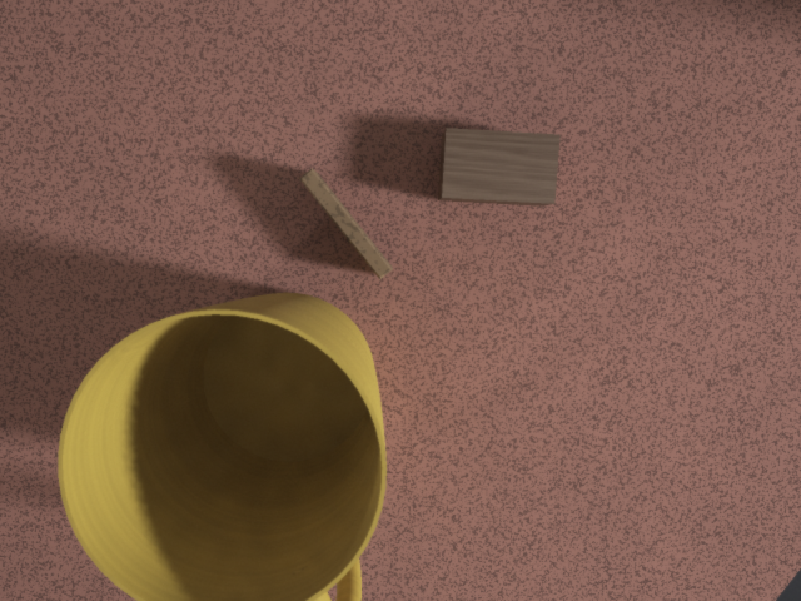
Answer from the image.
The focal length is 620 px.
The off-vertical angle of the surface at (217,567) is 2°.
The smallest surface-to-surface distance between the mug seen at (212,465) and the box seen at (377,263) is 2.3 centimetres.
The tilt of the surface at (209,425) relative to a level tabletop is 85°.
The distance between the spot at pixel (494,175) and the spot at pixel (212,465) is 17.4 centimetres.
